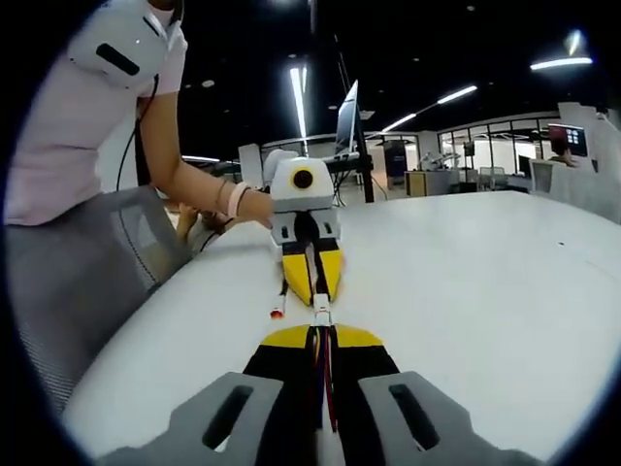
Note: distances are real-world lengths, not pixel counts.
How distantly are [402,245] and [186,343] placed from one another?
27.4 cm

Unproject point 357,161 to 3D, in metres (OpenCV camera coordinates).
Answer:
(0.128, -0.239, 0.610)

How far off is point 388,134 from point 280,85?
3.386 meters

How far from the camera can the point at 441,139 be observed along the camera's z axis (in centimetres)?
472.9

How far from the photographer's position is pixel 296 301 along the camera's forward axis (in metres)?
0.176

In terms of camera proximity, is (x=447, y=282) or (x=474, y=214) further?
(x=474, y=214)

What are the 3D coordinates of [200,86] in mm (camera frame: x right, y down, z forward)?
(-1713, -2210, 2042)

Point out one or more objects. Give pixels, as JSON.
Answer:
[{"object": "grey mesh chair", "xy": [106, 262]}]

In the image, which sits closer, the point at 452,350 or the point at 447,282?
the point at 452,350

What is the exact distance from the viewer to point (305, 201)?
0.233 m

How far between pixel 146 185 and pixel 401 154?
5830mm

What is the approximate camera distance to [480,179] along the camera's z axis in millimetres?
3801

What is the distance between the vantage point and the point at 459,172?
13.411ft

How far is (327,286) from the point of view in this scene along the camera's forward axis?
0.163 meters

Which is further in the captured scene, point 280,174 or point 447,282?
point 280,174

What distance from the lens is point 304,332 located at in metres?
0.099

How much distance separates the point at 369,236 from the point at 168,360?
1.006 feet

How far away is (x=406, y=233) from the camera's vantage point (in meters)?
0.310
